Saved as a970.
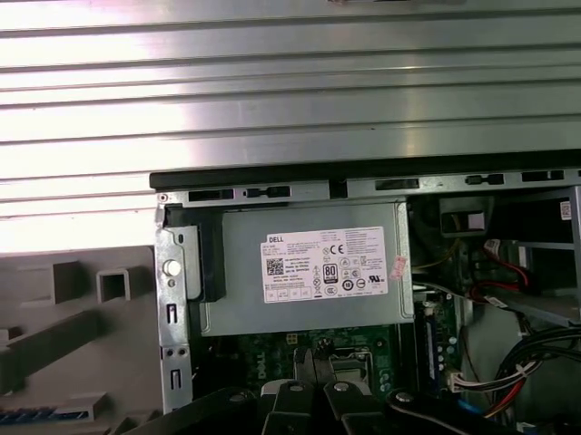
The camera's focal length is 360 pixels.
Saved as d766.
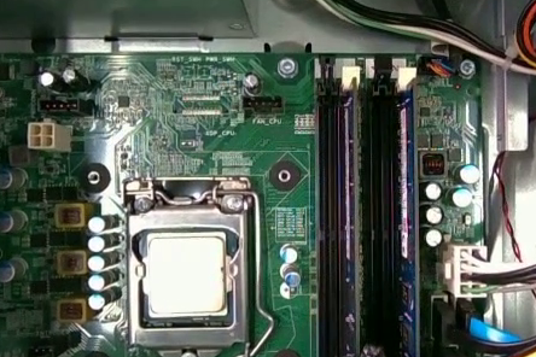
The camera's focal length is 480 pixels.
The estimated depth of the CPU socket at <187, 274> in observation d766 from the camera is 18cm.
